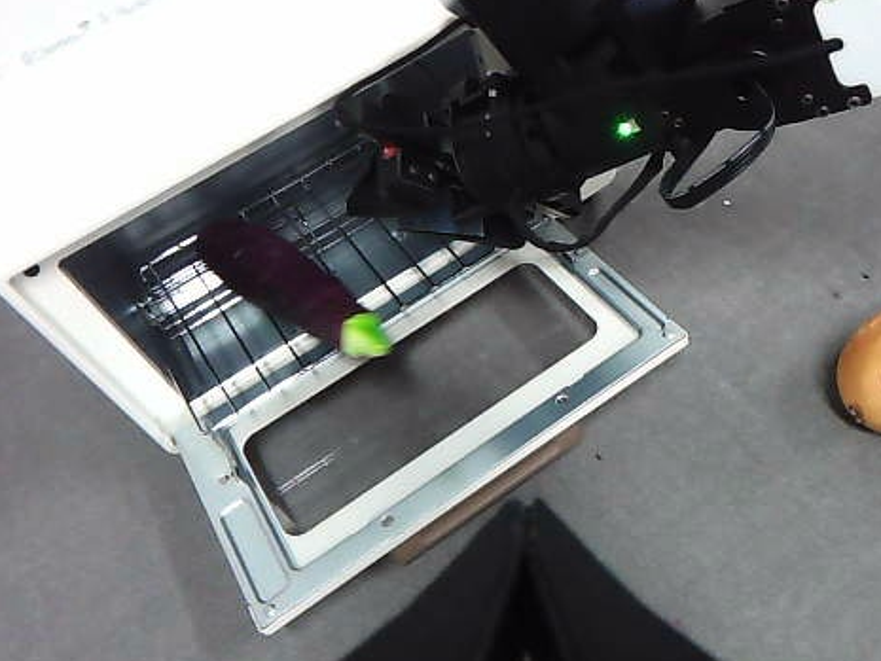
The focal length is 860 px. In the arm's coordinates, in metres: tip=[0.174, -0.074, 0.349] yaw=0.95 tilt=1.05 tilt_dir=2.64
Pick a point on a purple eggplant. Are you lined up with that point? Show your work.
Purple eggplant: pixel (275, 275)
Spot straight below the gripper: below the picture
Offset right in the picture ≈ -0.209 m
Offset up in the picture ≈ 0.321 m
Picture right, in the arm's axes = (cos(yaw), sin(yaw)) = (cos(0.95), sin(0.95)) = (0.582, 0.813)
Picture up, in the arm's axes = (-sin(yaw), cos(yaw)) = (-0.813, 0.582)
Move = offset right * picture right + offset up * picture up = -0.209 * (0.582, 0.813) + 0.321 * (-0.813, 0.582) = (-0.383, 0.017) m
Target = tip + move = (0.174, -0.074) + (-0.383, 0.017) = (-0.209, -0.057) m
Distance to move = sqrt((-0.383)^2 + 0.017^2) = 0.383 m
Lined up (within 0.02 m)? 0.383 >= 0.02, so no
